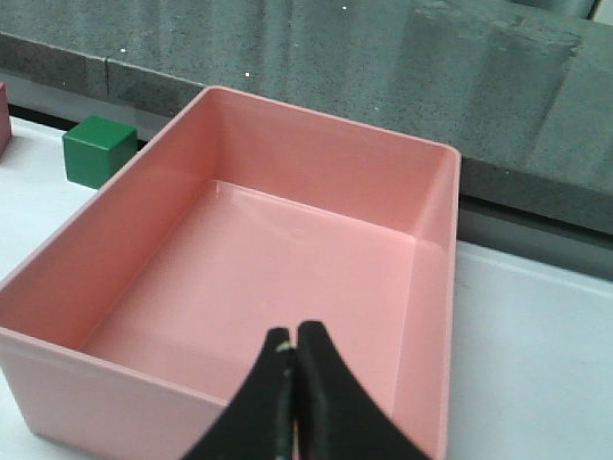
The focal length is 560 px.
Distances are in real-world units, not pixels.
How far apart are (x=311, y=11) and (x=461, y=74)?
23.4 cm

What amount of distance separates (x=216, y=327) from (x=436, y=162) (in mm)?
241

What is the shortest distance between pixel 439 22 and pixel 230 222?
20.37 inches

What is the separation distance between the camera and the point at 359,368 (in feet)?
1.355

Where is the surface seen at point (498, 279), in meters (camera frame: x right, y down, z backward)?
(0.178, 0.046, -0.528)

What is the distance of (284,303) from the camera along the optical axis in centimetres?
44.9

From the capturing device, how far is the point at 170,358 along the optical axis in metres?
0.389

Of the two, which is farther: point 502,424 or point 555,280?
point 555,280

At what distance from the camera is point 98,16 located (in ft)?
2.035

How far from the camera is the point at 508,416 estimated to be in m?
0.409

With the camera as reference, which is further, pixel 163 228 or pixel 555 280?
pixel 555 280

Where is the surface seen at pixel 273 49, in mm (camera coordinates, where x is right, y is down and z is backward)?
(-38, -207, -637)

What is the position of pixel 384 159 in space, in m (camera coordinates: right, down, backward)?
(0.071, -0.064, -0.511)

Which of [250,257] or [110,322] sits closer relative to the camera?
[110,322]

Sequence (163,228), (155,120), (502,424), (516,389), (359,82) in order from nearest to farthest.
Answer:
(502,424) → (516,389) → (163,228) → (155,120) → (359,82)

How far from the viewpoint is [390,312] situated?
463 mm

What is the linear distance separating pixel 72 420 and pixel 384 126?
36.0 centimetres

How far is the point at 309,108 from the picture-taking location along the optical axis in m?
0.532

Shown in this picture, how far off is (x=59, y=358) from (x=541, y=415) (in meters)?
0.330

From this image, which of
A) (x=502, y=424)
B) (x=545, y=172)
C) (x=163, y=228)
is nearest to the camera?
(x=502, y=424)

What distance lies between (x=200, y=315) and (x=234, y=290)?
38 mm

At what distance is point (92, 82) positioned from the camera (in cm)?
55.2

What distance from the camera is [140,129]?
0.576 m
